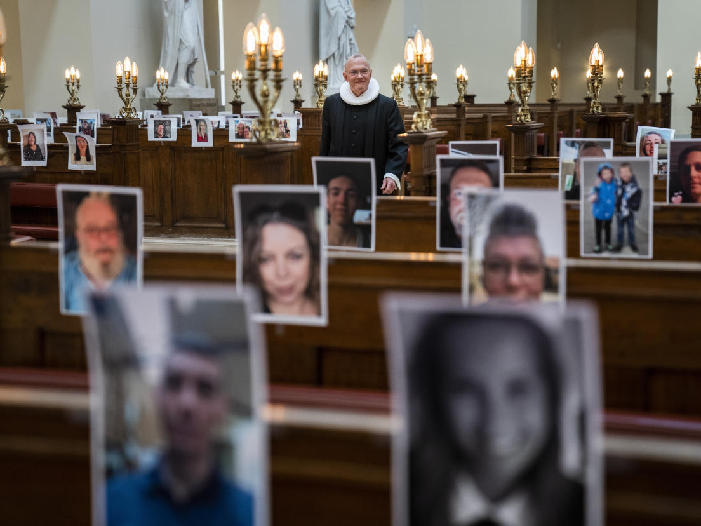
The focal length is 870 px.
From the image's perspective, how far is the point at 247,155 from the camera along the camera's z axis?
12.3 ft

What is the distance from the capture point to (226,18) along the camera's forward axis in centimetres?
1757

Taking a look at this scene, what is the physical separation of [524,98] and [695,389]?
5.03 metres

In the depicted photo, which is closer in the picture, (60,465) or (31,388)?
(60,465)

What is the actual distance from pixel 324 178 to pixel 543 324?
2476 millimetres

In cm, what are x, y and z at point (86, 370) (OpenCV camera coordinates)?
(-86, 35, 284)

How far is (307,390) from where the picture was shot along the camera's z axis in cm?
228

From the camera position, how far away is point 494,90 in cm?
2041

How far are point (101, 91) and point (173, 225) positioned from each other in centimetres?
589

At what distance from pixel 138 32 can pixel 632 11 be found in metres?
14.9

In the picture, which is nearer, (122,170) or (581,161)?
(581,161)

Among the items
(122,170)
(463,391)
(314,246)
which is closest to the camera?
(463,391)

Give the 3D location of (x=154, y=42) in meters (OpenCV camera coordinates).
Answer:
(-3.67, -4.12, 16.33)

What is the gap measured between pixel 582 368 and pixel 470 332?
156mm

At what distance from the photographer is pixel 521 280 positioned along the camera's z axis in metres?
2.18

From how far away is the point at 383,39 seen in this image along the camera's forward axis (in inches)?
790

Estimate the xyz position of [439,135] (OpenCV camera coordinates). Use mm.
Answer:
(524, -748, 5111)

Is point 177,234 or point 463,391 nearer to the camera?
point 463,391

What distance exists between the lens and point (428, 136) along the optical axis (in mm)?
4897

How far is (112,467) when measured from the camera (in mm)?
1365

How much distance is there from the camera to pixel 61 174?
898cm

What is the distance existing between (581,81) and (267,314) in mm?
24173

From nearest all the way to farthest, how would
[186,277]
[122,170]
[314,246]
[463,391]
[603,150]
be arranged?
[463,391]
[314,246]
[186,277]
[603,150]
[122,170]
